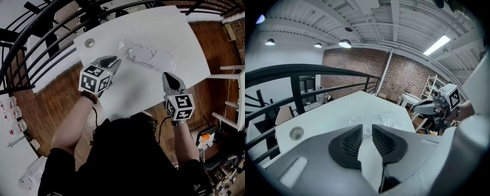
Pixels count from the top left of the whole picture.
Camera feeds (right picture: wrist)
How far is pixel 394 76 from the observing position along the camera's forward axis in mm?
2629

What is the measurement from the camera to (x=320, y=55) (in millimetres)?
3510

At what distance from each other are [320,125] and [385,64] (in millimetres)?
3206

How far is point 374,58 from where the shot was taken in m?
2.735

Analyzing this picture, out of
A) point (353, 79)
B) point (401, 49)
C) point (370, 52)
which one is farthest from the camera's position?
point (353, 79)

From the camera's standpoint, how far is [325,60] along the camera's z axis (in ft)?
13.069

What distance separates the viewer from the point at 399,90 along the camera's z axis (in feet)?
8.854

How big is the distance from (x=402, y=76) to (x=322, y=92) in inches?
120.69

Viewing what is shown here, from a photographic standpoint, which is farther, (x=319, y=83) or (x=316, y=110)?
(x=319, y=83)

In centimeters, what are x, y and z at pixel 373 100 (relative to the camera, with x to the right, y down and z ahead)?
(6.4, 3.7, 59.3)

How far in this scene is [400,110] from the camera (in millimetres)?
534

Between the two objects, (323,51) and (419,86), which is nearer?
(419,86)

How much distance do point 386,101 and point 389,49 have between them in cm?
305.8

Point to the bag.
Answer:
(376, 118)

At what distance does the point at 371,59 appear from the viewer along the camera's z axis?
280.7 cm

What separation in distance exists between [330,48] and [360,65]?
337.6cm

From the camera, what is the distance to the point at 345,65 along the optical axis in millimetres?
3454

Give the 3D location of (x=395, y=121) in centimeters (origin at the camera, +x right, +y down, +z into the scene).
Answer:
(19.6, 17.3, 36.1)
